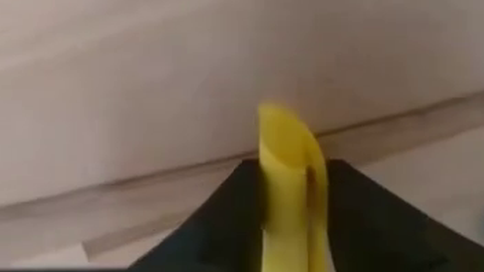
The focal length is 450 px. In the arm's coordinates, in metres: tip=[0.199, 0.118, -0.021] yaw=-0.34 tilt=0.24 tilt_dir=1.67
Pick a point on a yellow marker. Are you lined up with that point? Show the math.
Yellow marker: at (286, 179)
Going straight down, the gripper lands at: (297, 184)
Gap right in the image ≈ -0.002 m
Gap up in the image ≈ 0.006 m
Image right, in the arm's axes = (cos(yaw), sin(yaw)) = (cos(-0.34), sin(-0.34)) = (0.943, -0.333)
Image up, in the arm's axes = (-sin(yaw), cos(yaw)) = (0.333, 0.943)
Move = gap right × image right + gap up × image up = -0.002 × (0.943, -0.333) + 0.006 × (0.333, 0.943) = (0.000, 0.006) m
Goal = tip + move = (0.199, 0.118) + (0.000, 0.006) = (0.199, 0.124) m
Distance to move = √(0.000² + 0.006²) = 0.006 m
Lined up (within 0.02 m)? 0.006 < 0.02, so yes
